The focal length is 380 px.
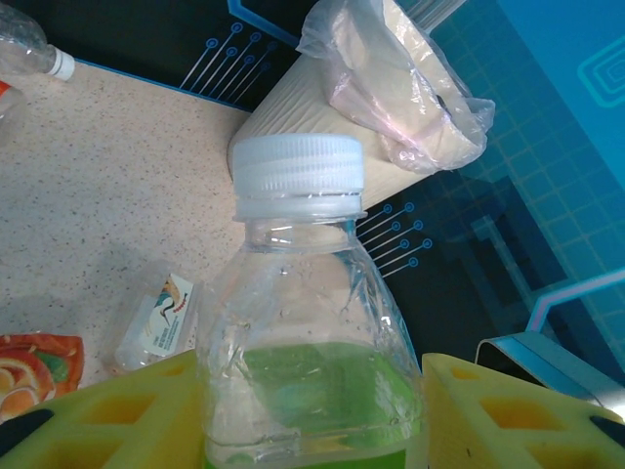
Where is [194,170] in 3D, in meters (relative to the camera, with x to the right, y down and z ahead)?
(-0.164, -0.088, 0.529)

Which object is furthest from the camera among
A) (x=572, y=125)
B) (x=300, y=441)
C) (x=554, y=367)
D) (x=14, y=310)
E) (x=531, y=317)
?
(x=531, y=317)

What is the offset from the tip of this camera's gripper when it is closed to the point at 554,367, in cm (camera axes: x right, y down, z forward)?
(7.6, 0.8, 2.7)

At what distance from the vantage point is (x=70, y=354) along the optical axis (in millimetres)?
270

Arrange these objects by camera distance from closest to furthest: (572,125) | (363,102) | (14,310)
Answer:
(14,310), (363,102), (572,125)

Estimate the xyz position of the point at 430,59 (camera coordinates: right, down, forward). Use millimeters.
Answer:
(183, -272, 588)

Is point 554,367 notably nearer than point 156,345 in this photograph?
Yes

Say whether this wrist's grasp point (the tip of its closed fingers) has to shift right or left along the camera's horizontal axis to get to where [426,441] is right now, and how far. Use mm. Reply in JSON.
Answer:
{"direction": "right", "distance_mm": 23}

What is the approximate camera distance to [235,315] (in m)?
0.08

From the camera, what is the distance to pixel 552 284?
1.808ft

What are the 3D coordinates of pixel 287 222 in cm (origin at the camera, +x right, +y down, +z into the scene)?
(-0.6, -0.3, 8.5)

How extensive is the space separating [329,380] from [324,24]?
0.43 m

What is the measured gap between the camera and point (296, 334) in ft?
0.25

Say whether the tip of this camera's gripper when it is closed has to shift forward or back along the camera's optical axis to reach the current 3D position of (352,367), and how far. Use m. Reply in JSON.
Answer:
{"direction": "back", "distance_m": 0.017}

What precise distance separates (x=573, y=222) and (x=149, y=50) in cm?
64.1

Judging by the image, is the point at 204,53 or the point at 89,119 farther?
the point at 204,53

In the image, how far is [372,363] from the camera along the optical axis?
0.08 m

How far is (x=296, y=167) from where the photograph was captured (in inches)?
3.30

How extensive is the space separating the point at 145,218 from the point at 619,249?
60.8cm

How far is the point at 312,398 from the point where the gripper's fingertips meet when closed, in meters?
0.02

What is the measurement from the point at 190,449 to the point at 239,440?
0.01 metres

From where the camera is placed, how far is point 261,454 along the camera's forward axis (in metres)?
0.07

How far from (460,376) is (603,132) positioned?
1.935ft

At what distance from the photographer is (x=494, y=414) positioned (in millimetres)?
70

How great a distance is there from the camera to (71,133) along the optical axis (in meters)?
0.42

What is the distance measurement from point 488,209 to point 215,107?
475 millimetres

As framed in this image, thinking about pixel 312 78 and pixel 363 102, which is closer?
pixel 363 102
